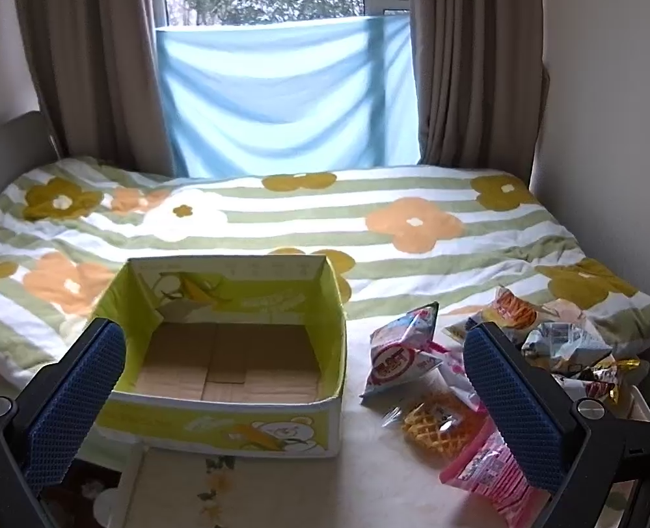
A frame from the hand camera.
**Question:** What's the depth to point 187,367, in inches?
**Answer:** 21.8 inches.

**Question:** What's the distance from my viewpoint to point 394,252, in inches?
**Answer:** Approximately 43.8 inches.

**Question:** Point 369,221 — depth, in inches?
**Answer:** About 48.4 inches.

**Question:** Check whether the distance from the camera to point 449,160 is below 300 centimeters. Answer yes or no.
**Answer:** yes

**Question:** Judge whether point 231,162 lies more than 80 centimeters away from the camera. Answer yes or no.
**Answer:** yes

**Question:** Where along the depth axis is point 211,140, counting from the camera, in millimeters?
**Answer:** Roughly 1591 millimeters.

